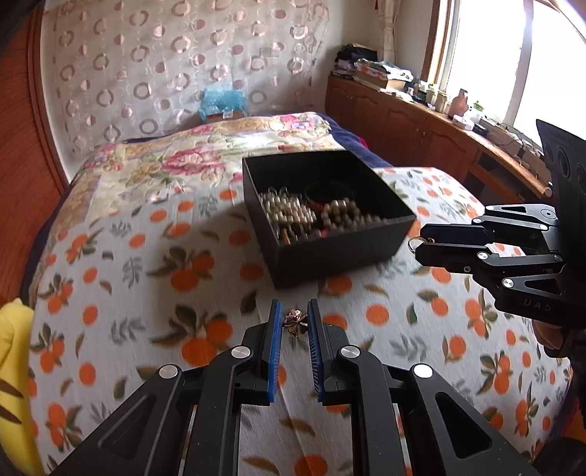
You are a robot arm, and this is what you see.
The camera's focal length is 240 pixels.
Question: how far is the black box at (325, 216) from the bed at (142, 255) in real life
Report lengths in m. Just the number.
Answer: 0.186

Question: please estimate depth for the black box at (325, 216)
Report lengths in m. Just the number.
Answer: 0.223

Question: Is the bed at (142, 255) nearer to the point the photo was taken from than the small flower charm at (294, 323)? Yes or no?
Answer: No

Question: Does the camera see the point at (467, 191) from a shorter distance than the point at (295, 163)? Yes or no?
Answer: No

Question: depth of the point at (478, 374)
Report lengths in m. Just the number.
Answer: 0.137

